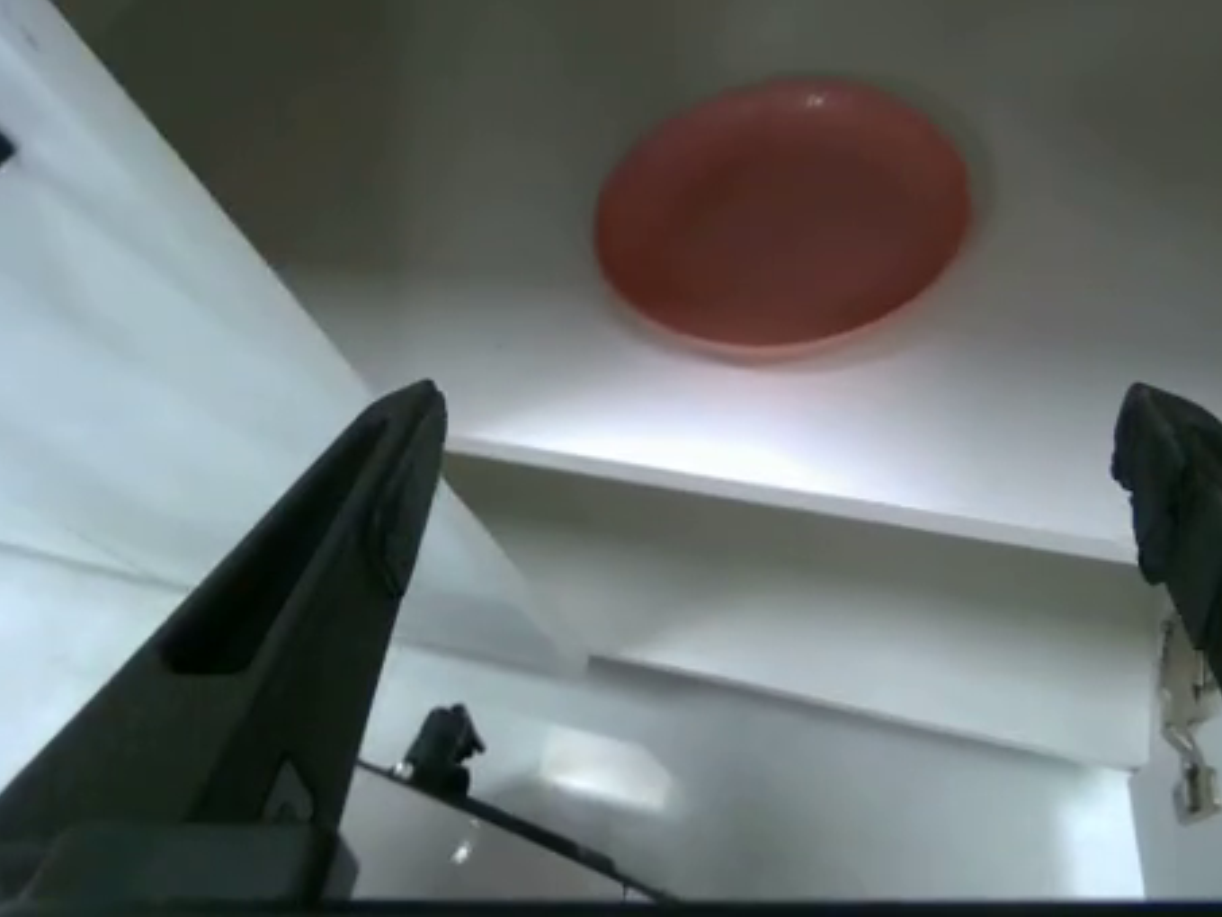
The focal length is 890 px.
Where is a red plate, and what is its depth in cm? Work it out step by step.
Location: (783, 211)
Endpoints: (600, 259), (967, 168)
Size in pixels = √((967 − 600)² + (259 − 168)²) = 378 px
Real size ≈ 15.7 cm
Depth = focal length × real size / size in pixels = 890 × 15.7 / 378 = 37.0 cm
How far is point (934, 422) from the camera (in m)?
0.328
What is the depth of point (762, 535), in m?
0.610
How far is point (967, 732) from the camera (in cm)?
54.0
